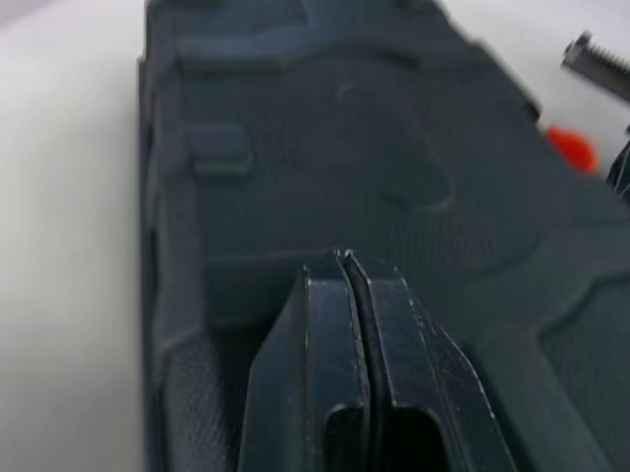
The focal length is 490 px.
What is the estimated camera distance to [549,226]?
125 mm

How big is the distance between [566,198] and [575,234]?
1.3 centimetres

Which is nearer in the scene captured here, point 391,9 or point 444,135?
point 444,135

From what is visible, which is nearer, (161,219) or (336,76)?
(161,219)

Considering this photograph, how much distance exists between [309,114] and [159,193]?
0.157 feet

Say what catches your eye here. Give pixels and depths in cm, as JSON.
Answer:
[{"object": "lid", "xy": [316, 145], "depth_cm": 12.9}]

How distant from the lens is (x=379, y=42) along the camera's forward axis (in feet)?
0.557

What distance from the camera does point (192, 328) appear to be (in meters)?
0.091

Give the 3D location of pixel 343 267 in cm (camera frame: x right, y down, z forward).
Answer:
(0.5, 0.6, 9.1)

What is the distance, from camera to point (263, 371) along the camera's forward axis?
0.209ft

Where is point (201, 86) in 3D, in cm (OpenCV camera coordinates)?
(-3.3, -4.3, 14.0)

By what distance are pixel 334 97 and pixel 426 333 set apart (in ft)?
0.309

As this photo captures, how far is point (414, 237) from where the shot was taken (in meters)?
0.114

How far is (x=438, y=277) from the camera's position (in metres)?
0.107

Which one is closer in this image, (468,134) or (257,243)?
(257,243)

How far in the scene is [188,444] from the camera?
3.12 inches

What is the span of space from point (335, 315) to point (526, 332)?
5.5 centimetres

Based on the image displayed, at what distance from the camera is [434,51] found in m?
0.176
